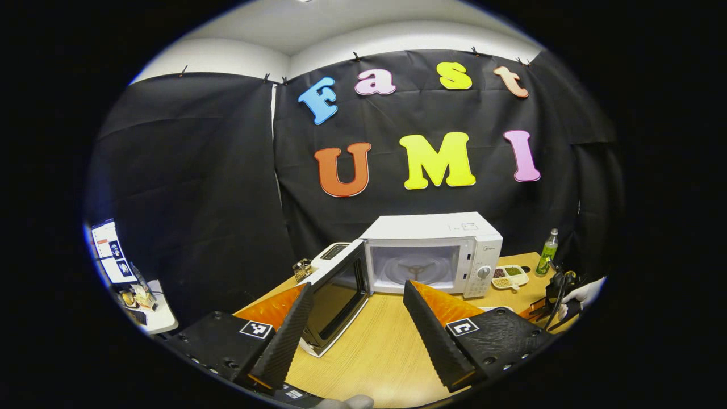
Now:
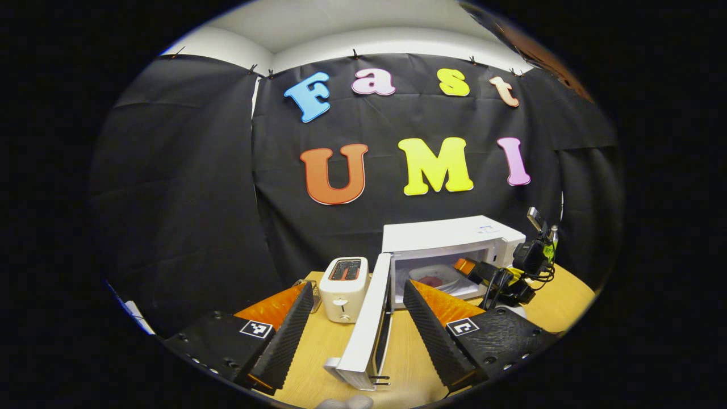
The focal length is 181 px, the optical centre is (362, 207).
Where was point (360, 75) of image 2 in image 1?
[362, 76]
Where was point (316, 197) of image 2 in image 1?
[328, 191]
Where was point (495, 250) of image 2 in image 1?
[468, 249]
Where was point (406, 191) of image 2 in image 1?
[407, 185]
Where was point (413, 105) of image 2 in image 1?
[414, 102]
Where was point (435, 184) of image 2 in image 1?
[435, 179]
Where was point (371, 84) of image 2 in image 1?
[373, 84]
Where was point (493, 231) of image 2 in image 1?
[471, 229]
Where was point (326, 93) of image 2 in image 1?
[333, 96]
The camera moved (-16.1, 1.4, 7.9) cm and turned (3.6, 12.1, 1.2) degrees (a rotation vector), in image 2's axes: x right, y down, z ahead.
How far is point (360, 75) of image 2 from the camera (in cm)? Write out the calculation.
Match in image 1: (362, 76)
Lens distortion: too large to triangulate
Estimated depth: about 71.1 cm
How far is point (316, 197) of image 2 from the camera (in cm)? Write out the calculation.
Match in image 1: (328, 191)
Lens distortion: small
With the camera's turn undone = (328, 191) rotated by (-3.6, -12.1, -1.2) degrees = (286, 203)
Parallax in x = 286 - 316 = -30 px
Pixels from centre = 286 - 362 = -76 px
Depth = (focal length * move right - pixels from centre * move ahead) / parallax = (181 * (-16.1) - (-76) * 7.9) / (-30) = (-2914.1 - (-600.4)) / (-30) = -2313.7 / (-30) = 77.1 cm
